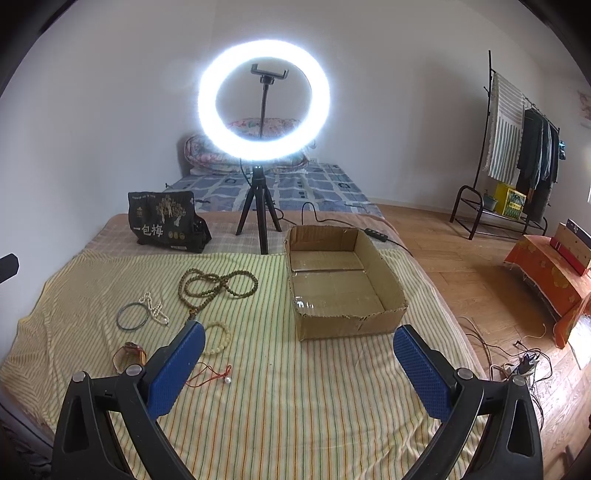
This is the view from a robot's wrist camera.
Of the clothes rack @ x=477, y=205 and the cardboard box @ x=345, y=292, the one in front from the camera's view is the cardboard box.
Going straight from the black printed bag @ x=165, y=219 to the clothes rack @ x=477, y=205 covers 2077 mm.
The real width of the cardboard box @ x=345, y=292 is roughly 192 mm.
